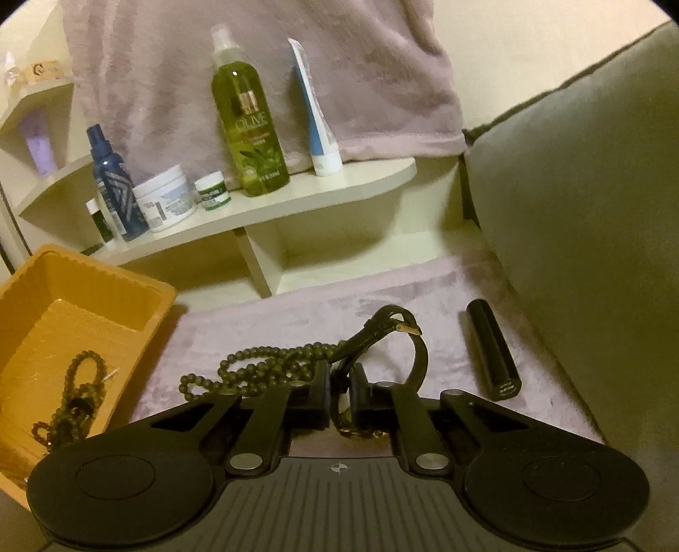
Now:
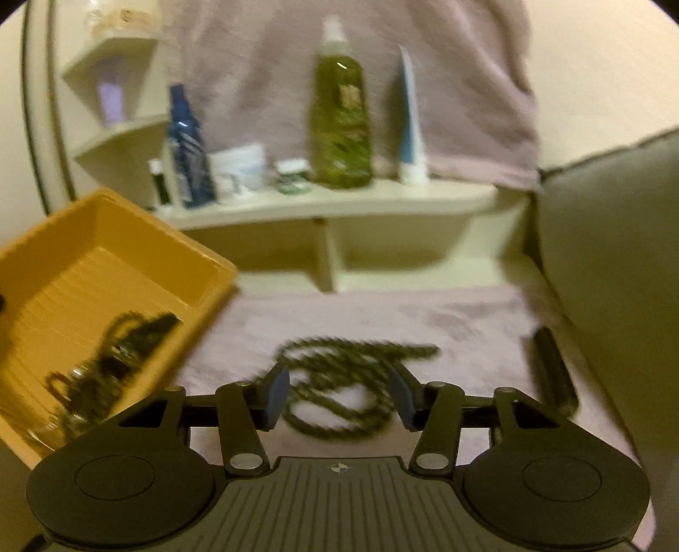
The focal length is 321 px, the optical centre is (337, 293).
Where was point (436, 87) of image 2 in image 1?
[336, 70]
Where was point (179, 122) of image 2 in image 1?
[102, 161]
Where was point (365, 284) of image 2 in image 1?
[301, 281]
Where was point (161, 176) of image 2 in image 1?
[101, 215]
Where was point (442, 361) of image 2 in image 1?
[375, 352]
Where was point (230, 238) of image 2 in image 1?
[174, 259]
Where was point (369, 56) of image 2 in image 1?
[264, 55]
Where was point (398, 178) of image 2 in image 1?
[314, 171]
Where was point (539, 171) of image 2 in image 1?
[464, 132]
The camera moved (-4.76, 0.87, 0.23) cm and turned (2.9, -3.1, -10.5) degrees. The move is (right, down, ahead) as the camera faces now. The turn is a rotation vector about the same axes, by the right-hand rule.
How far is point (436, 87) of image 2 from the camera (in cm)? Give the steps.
Match in image 1: (336, 70)
Lens distortion: too large to triangulate
Estimated depth ~ 25.8 cm
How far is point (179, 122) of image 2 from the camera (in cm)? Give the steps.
Match in image 1: (102, 161)
Lens distortion: too large to triangulate
Estimated depth ~ 28.4 cm
